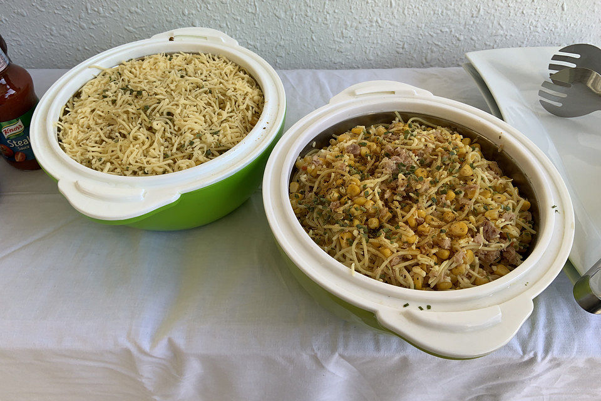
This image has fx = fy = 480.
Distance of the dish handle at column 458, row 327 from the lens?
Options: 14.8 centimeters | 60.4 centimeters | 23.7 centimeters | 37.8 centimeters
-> 37.8 centimeters
